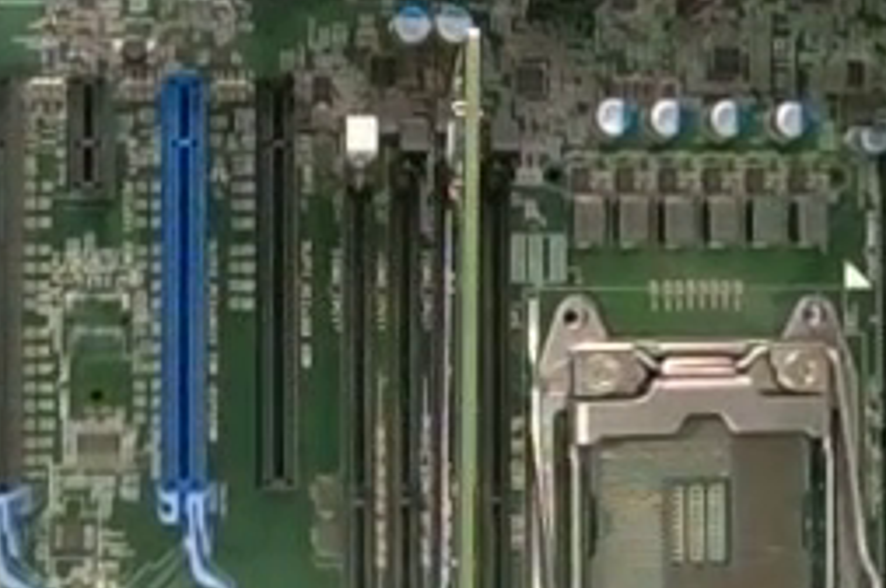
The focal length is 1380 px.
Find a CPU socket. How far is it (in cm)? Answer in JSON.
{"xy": [705, 579], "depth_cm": 31.5}
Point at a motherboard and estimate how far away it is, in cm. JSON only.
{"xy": [246, 334], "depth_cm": 31.0}
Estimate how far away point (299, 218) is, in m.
0.31
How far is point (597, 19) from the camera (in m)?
0.32
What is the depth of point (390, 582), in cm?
30.9
